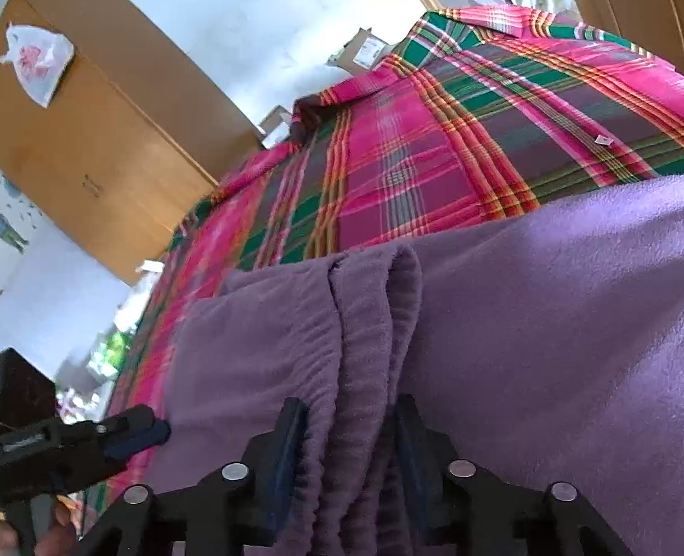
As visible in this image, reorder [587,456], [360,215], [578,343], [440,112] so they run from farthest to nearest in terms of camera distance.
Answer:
1. [440,112]
2. [360,215]
3. [578,343]
4. [587,456]

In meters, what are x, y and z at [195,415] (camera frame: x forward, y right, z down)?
(0.174, -0.087, 0.078)

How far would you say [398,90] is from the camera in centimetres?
42.6

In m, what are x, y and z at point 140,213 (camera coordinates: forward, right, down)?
(1.150, -0.786, -0.275)

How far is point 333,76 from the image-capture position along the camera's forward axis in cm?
130.9

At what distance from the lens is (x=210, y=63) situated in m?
1.250

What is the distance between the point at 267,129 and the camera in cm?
145.4

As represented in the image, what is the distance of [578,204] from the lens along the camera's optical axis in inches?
4.47

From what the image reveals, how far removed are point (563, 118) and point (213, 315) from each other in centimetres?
28.1

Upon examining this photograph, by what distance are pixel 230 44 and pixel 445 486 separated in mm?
1662

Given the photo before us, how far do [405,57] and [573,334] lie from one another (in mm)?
487

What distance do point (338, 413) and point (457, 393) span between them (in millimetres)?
41

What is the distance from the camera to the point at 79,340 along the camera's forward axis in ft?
3.784

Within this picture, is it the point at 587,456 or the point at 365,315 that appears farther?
the point at 365,315

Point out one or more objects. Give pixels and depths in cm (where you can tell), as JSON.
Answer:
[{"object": "purple fleece garment", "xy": [600, 358], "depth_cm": 8.3}, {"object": "wooden wardrobe", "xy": [96, 123], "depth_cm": 87.2}, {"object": "plastic bag", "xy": [35, 59]}]

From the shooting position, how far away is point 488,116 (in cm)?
24.6

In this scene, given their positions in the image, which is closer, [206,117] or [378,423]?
[378,423]

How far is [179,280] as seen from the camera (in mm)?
459
